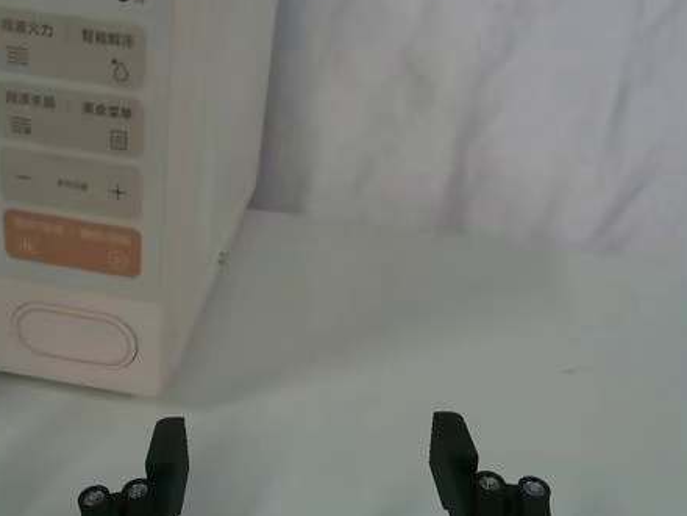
distance camera the button near (77,336)
Tell me briefly.
Maybe 0.264 m.

How do the point at (252,290) and the orange key near (71,244) compare, which is closer to the camera? Tell me briefly.
The orange key near (71,244) is closest.

Need depth of the point at (511,64) from the camera. Tell me briefly.
The point at (511,64) sits about 0.561 m away.

depth of the point at (2,469)
Tell me briefly.
Close to 0.243 m.

Between the point at (681,393) and the point at (145,297), which is further from where the shot was taken? Tell me briefly.
The point at (681,393), I'd say.

Has the point at (600,83) got more than 1 m of space between it and the camera? (yes/no)
No

